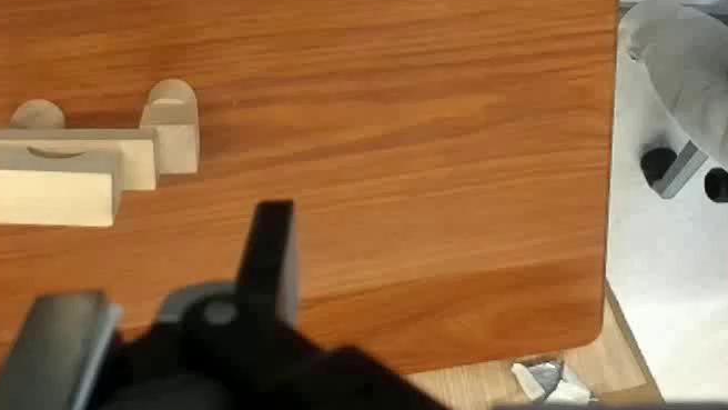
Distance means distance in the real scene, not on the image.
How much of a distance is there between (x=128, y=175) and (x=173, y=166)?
0.025 metres

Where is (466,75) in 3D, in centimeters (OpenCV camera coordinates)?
(6.3, -7.9, 49.0)

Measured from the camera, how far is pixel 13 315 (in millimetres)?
545

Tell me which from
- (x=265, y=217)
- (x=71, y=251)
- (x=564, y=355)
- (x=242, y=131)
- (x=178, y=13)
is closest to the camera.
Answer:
(x=265, y=217)

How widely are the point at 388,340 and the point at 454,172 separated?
0.140 meters

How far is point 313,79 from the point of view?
0.481 m

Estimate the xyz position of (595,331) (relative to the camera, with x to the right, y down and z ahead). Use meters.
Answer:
(0.172, 0.093, 0.610)

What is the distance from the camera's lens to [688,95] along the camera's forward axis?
91.3 centimetres

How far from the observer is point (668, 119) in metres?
1.328

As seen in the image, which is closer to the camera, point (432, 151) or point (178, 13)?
point (178, 13)

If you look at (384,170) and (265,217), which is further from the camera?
(384,170)

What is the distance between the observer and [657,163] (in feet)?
4.322

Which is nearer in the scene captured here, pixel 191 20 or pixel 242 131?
pixel 191 20

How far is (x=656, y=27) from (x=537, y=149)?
620mm

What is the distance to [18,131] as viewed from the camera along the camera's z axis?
0.410 m

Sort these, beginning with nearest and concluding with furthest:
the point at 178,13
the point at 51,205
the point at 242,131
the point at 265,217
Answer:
the point at 265,217, the point at 51,205, the point at 178,13, the point at 242,131

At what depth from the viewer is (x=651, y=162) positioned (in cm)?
131.9

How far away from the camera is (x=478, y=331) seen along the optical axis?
597 millimetres

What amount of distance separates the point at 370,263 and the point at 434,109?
0.392 ft

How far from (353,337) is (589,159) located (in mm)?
206

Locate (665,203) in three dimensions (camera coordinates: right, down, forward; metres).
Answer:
(0.526, -0.003, 1.414)

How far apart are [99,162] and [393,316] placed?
25.7 centimetres

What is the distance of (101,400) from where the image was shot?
4.04 inches
